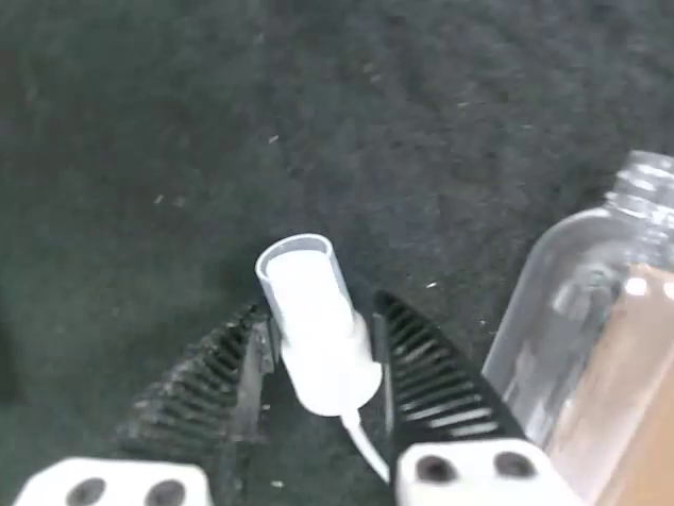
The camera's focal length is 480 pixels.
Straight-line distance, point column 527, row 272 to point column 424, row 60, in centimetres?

6.4

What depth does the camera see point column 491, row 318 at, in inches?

5.4

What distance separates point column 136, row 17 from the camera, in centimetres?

9.8

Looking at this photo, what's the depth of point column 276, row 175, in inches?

4.5

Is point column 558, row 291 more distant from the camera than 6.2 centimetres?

Yes

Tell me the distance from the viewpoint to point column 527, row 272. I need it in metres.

0.134

